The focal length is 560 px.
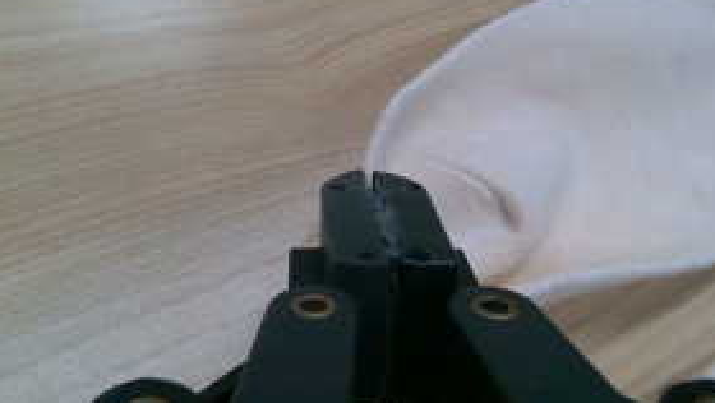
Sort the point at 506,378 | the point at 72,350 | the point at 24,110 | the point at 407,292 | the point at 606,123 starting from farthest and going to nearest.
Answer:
the point at 606,123, the point at 24,110, the point at 72,350, the point at 407,292, the point at 506,378

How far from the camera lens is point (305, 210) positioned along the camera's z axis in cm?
13.6

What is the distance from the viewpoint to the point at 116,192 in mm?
126

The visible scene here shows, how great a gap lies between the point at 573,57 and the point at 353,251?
0.12m

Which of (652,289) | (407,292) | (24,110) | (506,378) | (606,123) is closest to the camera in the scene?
(506,378)

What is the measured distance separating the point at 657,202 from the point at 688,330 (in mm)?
35

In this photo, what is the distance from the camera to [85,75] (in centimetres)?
13.8

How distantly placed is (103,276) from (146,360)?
2.1 centimetres

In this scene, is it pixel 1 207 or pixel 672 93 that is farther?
pixel 672 93

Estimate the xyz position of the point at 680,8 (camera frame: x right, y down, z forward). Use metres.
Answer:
(0.106, -0.064, 0.192)

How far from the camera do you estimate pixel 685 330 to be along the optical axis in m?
0.15

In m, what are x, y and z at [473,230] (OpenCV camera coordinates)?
(0.027, 0.007, 0.135)

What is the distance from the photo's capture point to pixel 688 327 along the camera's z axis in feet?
0.49

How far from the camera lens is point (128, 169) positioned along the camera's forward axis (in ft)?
0.42

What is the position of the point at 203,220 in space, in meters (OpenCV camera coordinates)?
(-0.037, 0.005, 0.128)

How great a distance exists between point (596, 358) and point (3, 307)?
5.24 inches

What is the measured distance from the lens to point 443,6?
0.604 ft

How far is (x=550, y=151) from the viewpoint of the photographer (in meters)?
0.16

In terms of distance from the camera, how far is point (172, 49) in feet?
0.49

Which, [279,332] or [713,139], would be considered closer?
[279,332]

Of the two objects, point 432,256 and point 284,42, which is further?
point 284,42

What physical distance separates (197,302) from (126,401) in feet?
0.20

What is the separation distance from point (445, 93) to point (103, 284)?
0.10 metres
